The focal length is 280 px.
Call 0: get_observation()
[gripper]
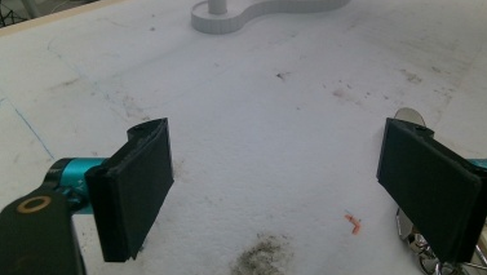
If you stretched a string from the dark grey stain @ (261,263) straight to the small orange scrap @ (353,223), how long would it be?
About 2.1 inches.
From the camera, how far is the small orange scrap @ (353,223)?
About 5.8 inches.
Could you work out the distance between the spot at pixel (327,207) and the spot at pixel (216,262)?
About 2.6 inches.
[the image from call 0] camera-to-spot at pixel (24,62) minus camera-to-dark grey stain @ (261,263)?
About 4.7 inches.
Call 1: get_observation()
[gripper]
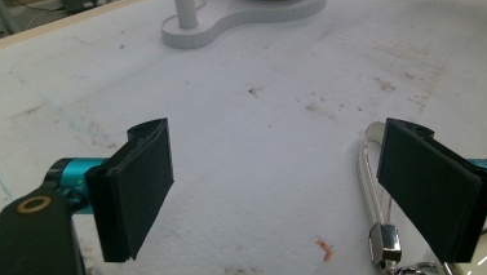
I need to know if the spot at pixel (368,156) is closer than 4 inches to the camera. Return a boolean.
False
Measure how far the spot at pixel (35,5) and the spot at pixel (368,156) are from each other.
About 93.8 inches.
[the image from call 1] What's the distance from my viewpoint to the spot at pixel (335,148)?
About 7.6 inches.
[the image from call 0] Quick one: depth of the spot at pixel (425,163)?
About 3.2 inches.
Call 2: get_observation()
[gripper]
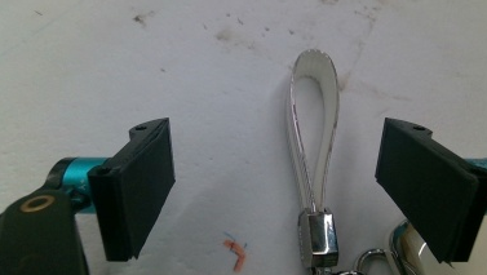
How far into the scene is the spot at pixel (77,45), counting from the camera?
About 5.9 inches.
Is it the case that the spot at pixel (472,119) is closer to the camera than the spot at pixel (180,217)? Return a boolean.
False
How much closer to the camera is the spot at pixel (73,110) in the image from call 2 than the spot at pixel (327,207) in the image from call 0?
1.0 inches.
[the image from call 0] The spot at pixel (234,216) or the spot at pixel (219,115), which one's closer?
The spot at pixel (234,216).
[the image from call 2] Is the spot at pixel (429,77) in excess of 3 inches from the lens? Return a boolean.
True
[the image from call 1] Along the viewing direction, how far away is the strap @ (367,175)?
About 6.8 inches.
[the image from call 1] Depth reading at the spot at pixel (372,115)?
About 8.4 inches.
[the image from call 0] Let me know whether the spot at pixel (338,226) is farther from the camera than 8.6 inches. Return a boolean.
False
